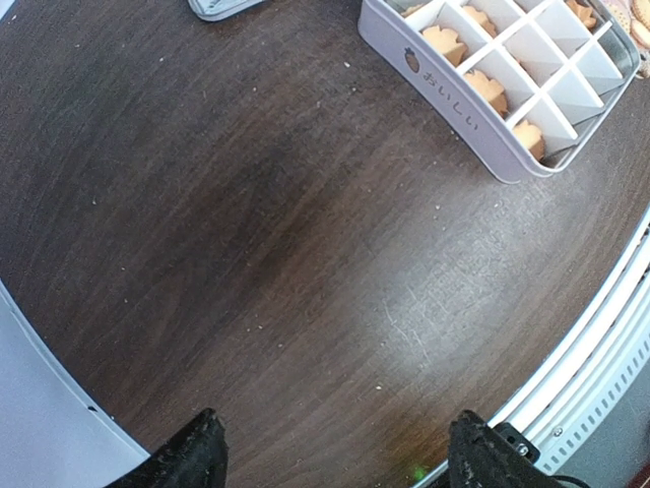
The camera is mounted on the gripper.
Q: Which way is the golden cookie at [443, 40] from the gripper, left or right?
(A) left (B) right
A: (B)
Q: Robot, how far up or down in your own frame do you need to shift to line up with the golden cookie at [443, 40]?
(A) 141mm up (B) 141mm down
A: (A)
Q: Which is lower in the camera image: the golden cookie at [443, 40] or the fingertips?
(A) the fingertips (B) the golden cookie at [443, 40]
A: (A)
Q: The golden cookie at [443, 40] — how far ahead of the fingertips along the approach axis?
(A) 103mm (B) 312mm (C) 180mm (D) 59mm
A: (C)
